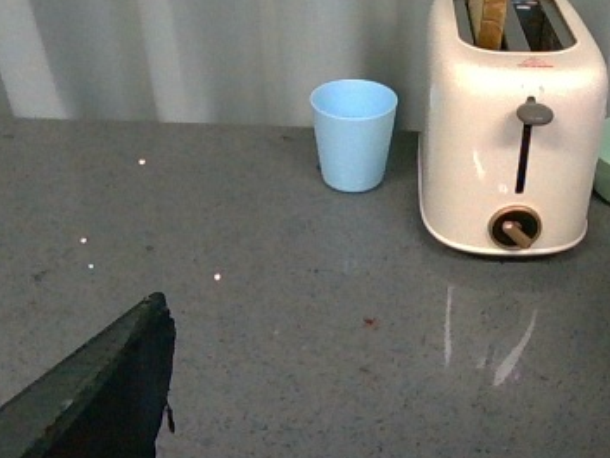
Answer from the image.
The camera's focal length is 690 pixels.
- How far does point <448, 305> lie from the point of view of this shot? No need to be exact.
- about 52 cm
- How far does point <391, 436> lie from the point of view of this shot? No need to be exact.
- about 43 cm
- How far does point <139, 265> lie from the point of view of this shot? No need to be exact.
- about 57 cm
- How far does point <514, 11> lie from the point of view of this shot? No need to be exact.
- about 58 cm
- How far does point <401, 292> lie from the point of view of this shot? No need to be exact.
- about 53 cm
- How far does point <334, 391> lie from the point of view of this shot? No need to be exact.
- about 46 cm
